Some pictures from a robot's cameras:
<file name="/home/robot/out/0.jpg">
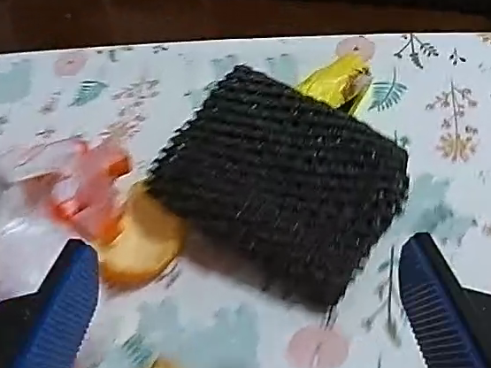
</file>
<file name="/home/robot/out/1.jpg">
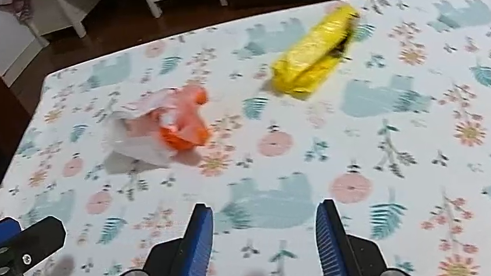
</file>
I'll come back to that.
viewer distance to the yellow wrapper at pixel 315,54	0.27 m.
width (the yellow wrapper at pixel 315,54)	0.03 m.
